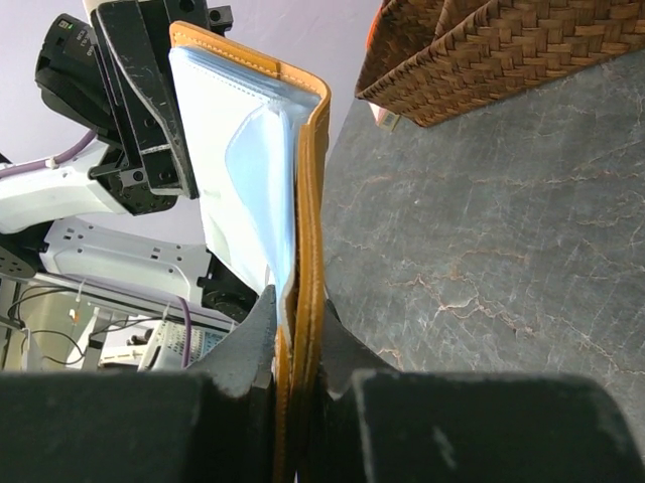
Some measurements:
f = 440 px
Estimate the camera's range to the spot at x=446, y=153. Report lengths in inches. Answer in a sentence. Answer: The camera is 15.3 inches from the spot at x=446, y=153.
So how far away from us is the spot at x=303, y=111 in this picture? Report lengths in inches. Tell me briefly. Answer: Depth: 4.3 inches.
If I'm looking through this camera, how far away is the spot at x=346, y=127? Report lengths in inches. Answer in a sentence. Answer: The spot at x=346, y=127 sits about 28.2 inches away.
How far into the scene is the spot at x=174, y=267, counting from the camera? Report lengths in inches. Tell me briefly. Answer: 20.5 inches from the camera.
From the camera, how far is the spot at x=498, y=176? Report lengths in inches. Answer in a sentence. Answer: I'd say 12.4 inches.
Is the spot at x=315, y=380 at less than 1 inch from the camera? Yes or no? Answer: No.
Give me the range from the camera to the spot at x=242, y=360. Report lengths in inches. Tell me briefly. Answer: Looks like 3.2 inches.
